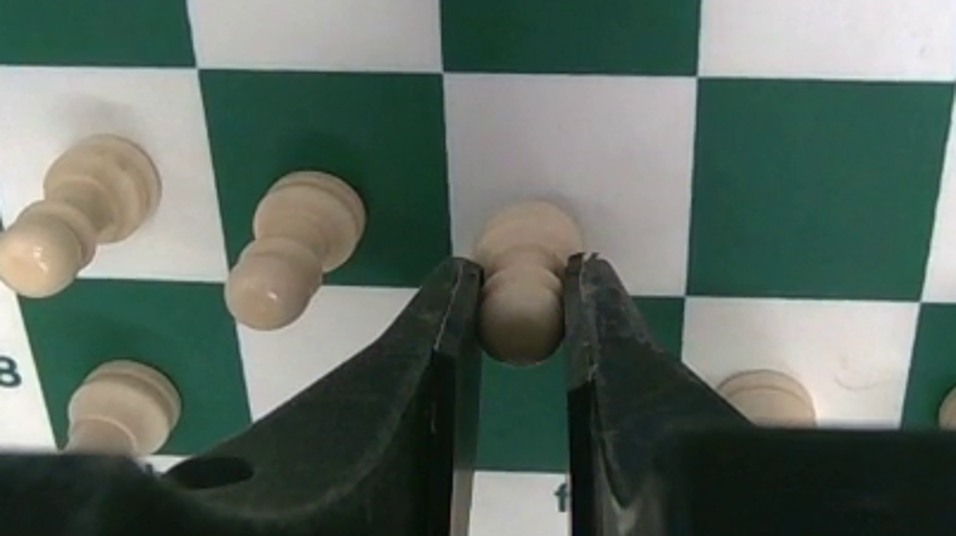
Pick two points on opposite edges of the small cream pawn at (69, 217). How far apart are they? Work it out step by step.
Real size ~ 2.8 cm
Edges: (1, 276), (144, 154)
Apparent size = sqrt((144 - 1)**2 + (276 - 154)**2) = 188 px
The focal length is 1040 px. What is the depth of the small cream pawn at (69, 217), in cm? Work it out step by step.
Distance = focal length * real size / apparent size = 1040 * 2.8 / 188 = 15.5 cm
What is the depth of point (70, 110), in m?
0.157
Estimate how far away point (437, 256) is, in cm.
16.4
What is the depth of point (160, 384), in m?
0.175
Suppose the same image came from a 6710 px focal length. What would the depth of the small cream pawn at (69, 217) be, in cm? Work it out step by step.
Distance = focal length * real size / apparent size = 6710 * 2.8 / 188 = 99.9 cm
